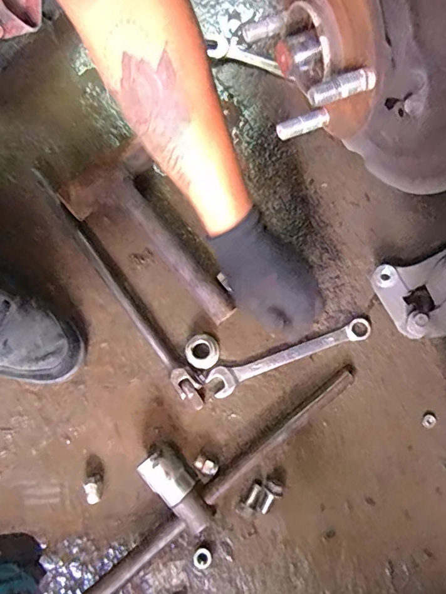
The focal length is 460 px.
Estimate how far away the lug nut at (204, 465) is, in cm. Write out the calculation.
Edges: (195, 459), (216, 473)
Physical size across the line of sight ≈ 2.9 cm
Apparent size = √((216 - 195)² + (473 - 459)²) = 25 px
Depth = focal length × physical size / apparent size = 460 × 2.9 / 25 = 53.4 cm
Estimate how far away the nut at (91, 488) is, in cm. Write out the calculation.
Edges: (92, 475), (92, 505)
Physical size across the line of sight ≈ 3.4 cm
Apparent size = 505 - 475 = 30 px
Depth = focal length × physical size / apparent size = 460 × 3.4 / 30 = 52.1 cm
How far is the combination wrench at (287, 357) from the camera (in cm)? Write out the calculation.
Edges: (206, 383), (364, 318)
Physical size across the line of sight ≈ 20.7 cm
Apparent size = √((364 - 206)² + (383 - 318)²) = 171 px
Depth = focal length × physical size / apparent size = 460 × 20.7 / 171 = 55.7 cm
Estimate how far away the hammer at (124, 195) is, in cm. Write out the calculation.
Edges: (100, 162), (219, 324)
Physical size across the line of sight ≈ 25.1 cm
Apparent size = √((219 - 100)² + (324 - 162)²) = 201 px
Depth = focal length × physical size / apparent size = 460 × 25.1 / 201 = 57.4 cm
